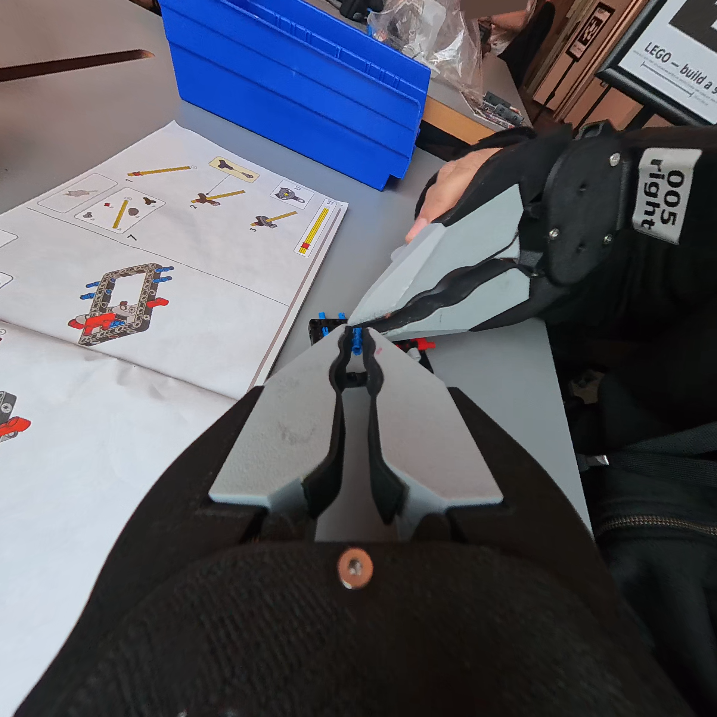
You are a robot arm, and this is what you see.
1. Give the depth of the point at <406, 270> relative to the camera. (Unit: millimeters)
144 millimeters
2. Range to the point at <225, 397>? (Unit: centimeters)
16.9 centimeters
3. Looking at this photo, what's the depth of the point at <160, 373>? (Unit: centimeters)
16.7 centimeters
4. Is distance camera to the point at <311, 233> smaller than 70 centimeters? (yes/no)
yes
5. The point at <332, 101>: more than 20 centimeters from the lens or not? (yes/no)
yes
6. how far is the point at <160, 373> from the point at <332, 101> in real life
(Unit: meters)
0.334 meters
